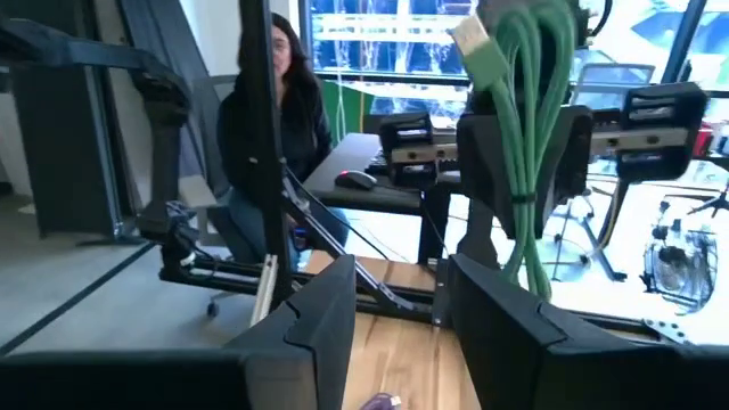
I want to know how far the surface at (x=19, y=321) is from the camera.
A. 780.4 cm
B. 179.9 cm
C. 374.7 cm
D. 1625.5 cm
B. 179.9 cm
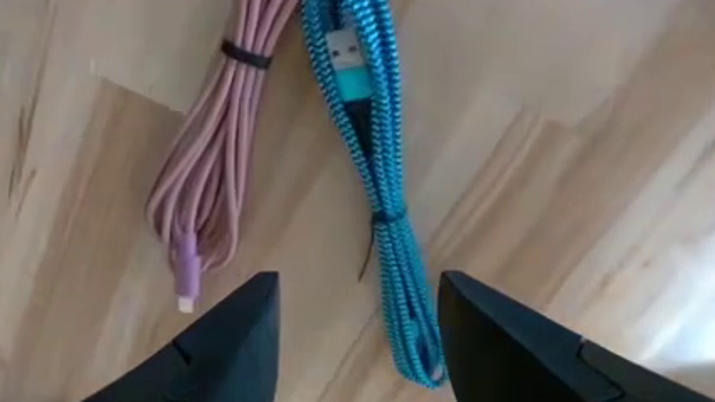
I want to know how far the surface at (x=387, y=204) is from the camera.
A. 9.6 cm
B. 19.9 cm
B. 19.9 cm
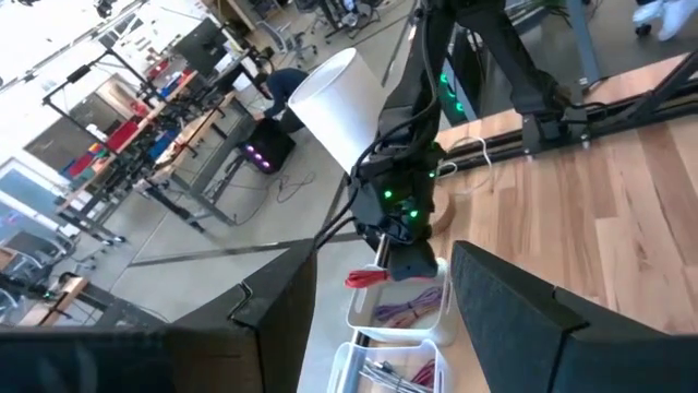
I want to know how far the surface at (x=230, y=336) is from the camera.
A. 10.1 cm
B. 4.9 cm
B. 4.9 cm
